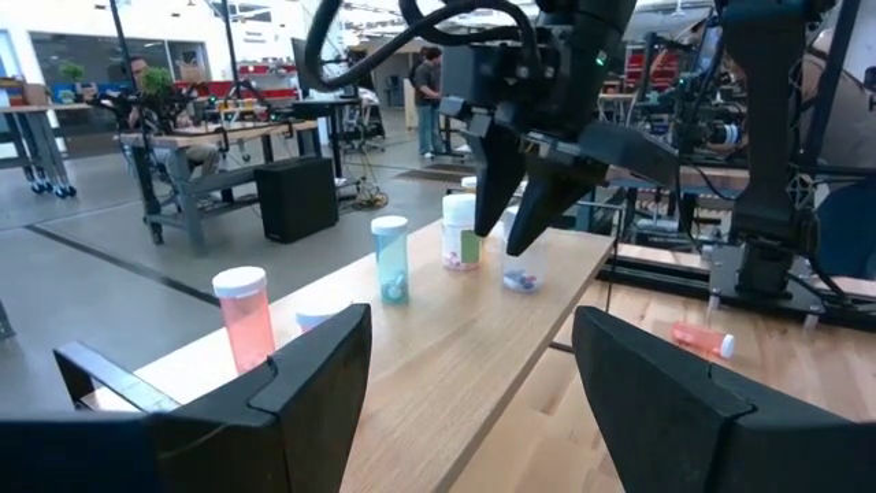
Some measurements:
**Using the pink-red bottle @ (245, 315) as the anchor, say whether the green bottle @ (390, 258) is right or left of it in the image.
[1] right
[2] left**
1

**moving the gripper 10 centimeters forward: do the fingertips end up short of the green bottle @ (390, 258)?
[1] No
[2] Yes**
2

